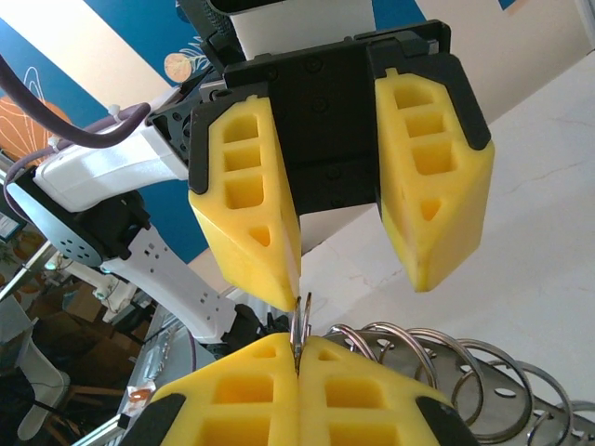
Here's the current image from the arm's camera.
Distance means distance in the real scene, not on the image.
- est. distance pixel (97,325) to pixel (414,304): 289.2 cm
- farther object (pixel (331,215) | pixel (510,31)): pixel (331,215)
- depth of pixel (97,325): 276.8 cm
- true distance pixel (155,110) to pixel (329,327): 44.9 cm
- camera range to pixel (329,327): 59.9 cm
